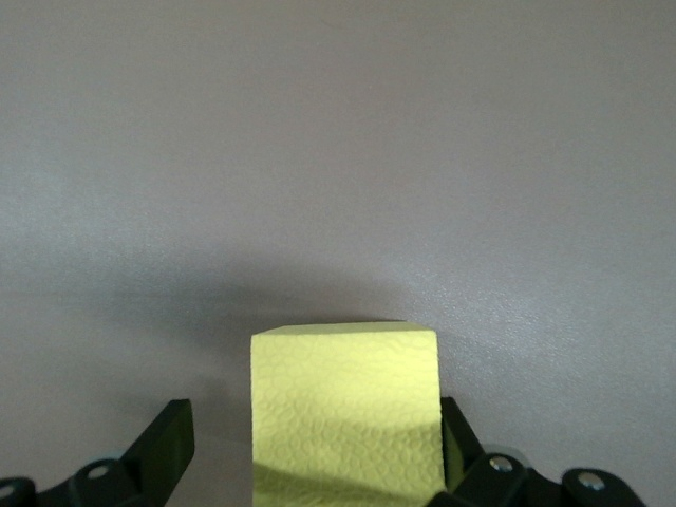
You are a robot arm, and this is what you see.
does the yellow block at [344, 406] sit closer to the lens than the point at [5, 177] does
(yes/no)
Yes.
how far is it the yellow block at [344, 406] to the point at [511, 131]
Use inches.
Looks like 6.1in.
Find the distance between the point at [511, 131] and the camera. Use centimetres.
Approximately 20.0cm.
